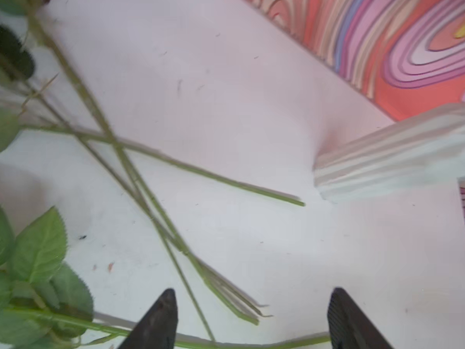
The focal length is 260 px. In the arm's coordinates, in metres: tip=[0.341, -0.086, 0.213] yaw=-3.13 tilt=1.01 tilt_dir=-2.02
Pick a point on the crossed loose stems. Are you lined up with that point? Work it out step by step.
Crossed loose stems: at (137, 179)
Spot straight below the gripper: (132, 285)
Gap right in the image: about -0.011 m
Gap up in the image: about 0.094 m
Image right, in the arm's axes = (cos(yaw), sin(yaw)) = (cos(-3.13), sin(-3.13)) = (-1.000, -0.012)
Image up, in the arm's axes = (-sin(yaw), cos(yaw)) = (0.012, -1.000)
Move = gap right * image right + gap up * image up = -0.011 * (-1.000, -0.012) + 0.094 * (0.012, -1.000) = (0.012, -0.094) m
New position = tip + move = (0.341, -0.086) + (0.012, -0.094) = (0.353, -0.180) m
Distance to move = sqrt(0.012^2 + (-0.094)^2) = 0.095 m
Lined up (within 0.02 m)? 0.095 >= 0.02, so no
